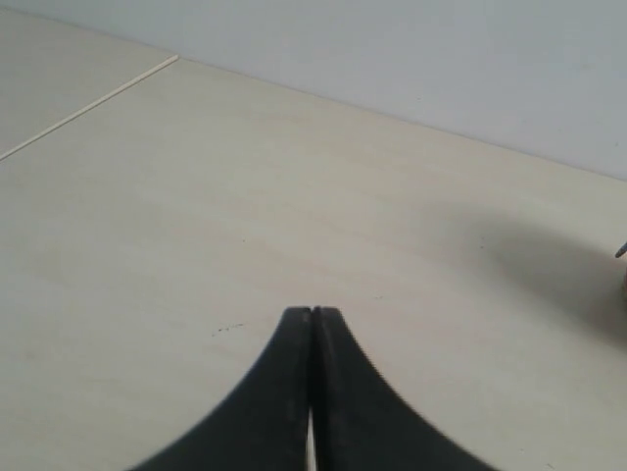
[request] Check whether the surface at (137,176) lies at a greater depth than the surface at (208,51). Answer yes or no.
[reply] no
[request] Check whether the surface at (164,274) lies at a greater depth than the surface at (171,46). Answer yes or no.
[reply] no
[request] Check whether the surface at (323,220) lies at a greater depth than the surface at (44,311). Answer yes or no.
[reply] yes
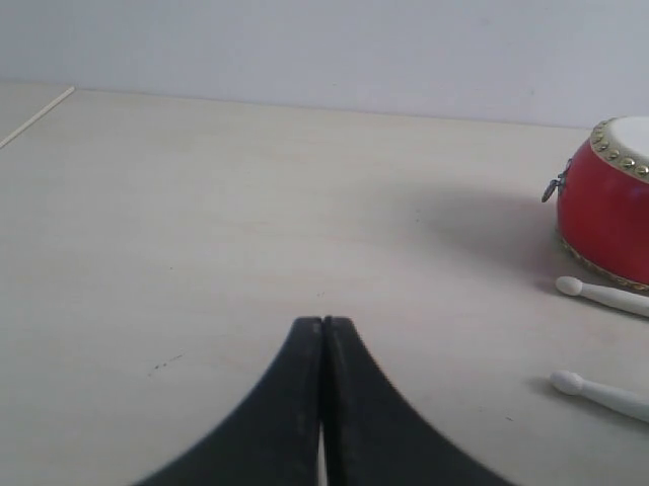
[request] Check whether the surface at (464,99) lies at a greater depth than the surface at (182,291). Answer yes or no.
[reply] yes
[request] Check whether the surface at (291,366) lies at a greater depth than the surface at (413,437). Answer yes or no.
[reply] yes
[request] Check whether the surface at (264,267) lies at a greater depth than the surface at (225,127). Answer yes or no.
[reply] no
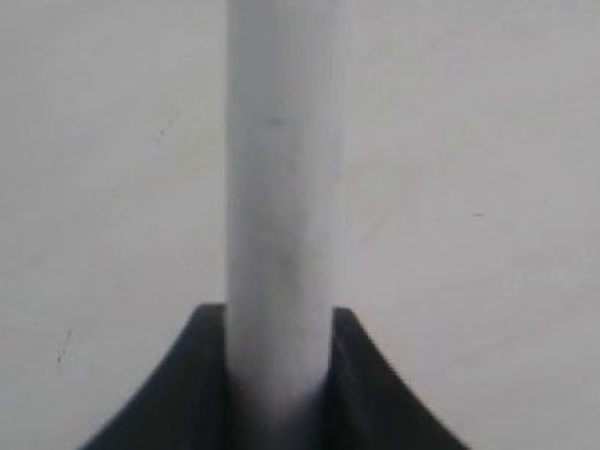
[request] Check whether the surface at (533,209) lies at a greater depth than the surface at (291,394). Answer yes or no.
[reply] yes
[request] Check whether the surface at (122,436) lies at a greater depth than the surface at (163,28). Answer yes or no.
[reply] no
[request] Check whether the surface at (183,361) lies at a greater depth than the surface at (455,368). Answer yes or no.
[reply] no
